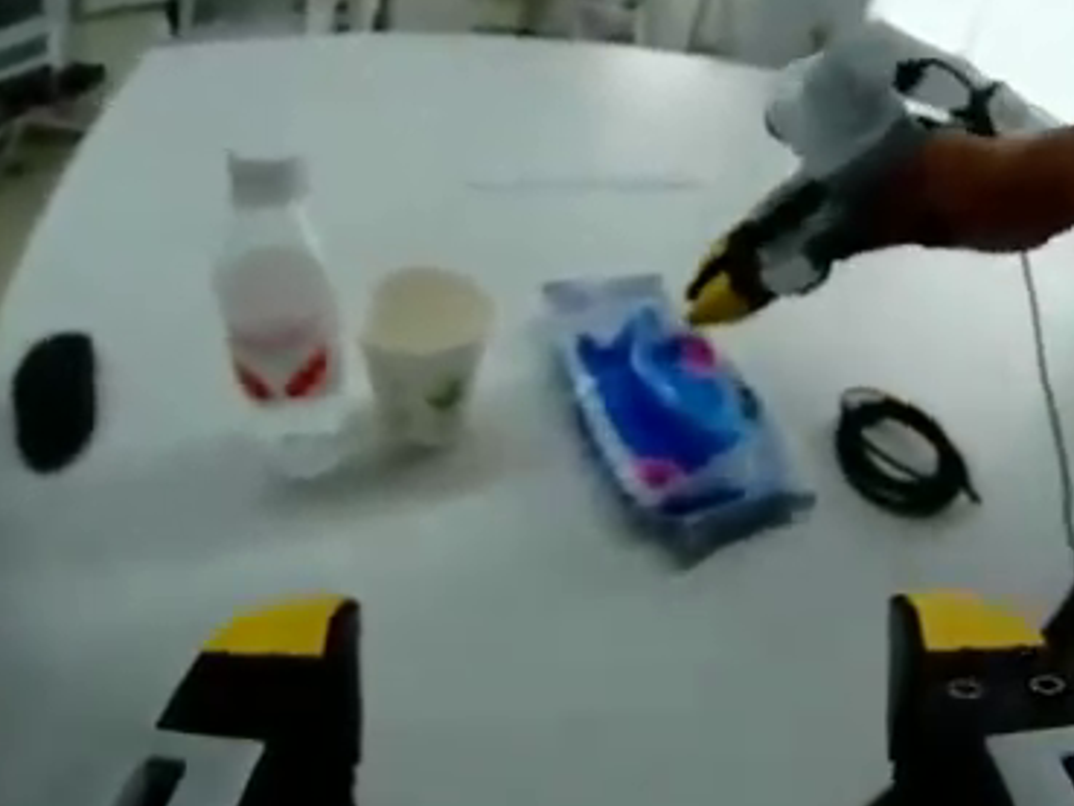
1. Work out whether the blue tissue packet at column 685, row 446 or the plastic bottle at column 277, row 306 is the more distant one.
The blue tissue packet.
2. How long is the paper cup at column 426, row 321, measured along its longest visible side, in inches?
3.7 in.
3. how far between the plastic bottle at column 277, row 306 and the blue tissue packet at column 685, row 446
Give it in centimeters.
22.5 cm.
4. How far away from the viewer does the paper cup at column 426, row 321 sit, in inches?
12.0 in.
